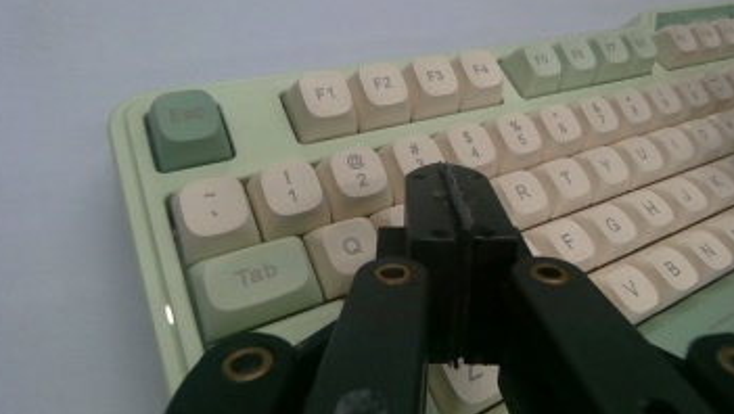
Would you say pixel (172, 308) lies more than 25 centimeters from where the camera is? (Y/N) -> N.
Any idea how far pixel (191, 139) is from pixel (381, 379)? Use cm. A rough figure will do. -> 8 centimeters.
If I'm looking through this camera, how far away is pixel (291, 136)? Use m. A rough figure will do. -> 0.13 meters.
